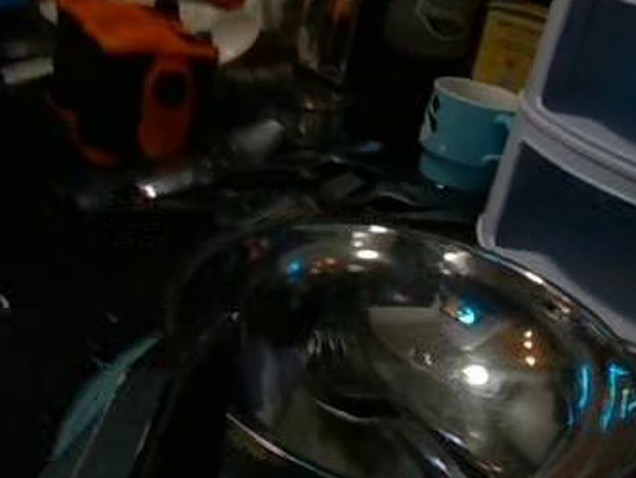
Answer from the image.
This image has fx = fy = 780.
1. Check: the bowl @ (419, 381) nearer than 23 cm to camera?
no
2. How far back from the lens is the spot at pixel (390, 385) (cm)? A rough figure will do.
31 cm
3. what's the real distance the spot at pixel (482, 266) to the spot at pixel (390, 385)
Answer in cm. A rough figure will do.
7 cm
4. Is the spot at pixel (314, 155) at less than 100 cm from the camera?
yes
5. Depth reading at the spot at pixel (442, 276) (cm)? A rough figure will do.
35 cm
